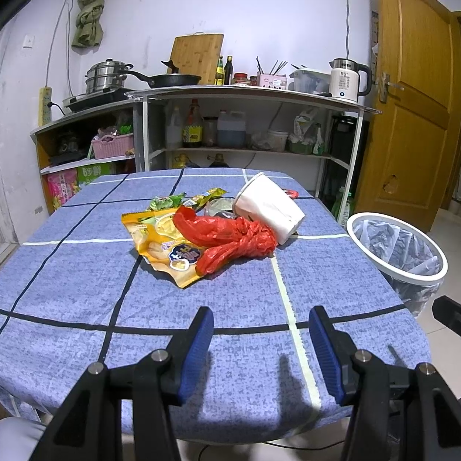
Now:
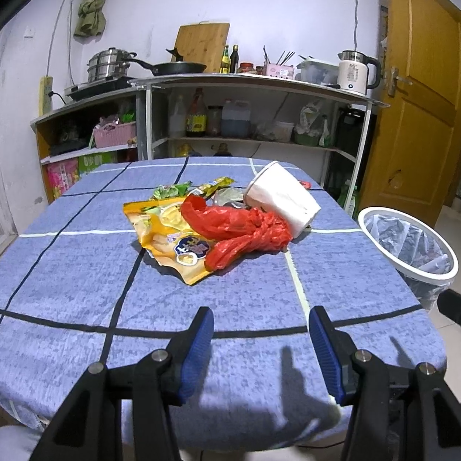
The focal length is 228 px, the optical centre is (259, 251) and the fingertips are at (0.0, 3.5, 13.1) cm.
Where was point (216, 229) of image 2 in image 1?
[205, 237]
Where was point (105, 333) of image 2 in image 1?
[105, 330]
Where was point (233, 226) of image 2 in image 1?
[221, 234]
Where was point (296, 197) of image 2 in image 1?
[281, 206]
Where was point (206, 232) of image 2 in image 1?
[197, 240]
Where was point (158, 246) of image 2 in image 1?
[153, 252]
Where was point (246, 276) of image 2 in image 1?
[234, 280]
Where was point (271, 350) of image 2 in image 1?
[254, 346]
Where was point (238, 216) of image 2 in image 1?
[225, 224]
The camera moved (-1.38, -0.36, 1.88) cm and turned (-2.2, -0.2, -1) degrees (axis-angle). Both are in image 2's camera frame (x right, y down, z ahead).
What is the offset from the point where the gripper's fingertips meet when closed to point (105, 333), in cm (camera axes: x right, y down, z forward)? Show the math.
Match in image 1: (105, 330)
Lens distortion: noticeable, but triangulation still works here
Corrected for the turn = (105, 330) rotated by (2.2, 0.2, 1) degrees = (107, 318)
Disparity in y = 318 - 333 = -15 px
Pixels from centre = 318 - 251 = 67 px
Depth = (focal length · move down - pixels from centre · move ahead) / disparity = (228 · (-0.36) - 67 · 1.88) / (-15) = (-82.08 - 125.96) / (-15) = -208.04 / (-15) = 13.9 cm
Right of the camera ≈ -12.1 cm
Down from the camera ≈ 6.4 cm
From the fingertips = (right, down, depth) - fingertips = (-12.1, 6.4, 13.9) - (0.0, 3.5, 13.1) = (-12.1, 2.9, 0.8) cm
Would the fingertips close on that exact spot? no
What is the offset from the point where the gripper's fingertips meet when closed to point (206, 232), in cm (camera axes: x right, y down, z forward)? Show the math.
Match in image 1: (197, 240)
Lens distortion: small
Corrected for the turn = (197, 240) rotated by (2.2, 0.2, 1) degrees = (198, 230)
Disparity in x = 198 - 206 = -8 px, too small to triangulate
Estimated depth ≈ 20.3 cm
Right of the camera ≈ -4.9 cm
Down from the camera ≈ -1.8 cm
From the fingertips = (right, down, depth) - fingertips = (-4.9, -1.8, 20.3) - (0.0, 3.5, 13.1) = (-4.9, -5.3, 7.2) cm
Would the fingertips close on that exact spot? no
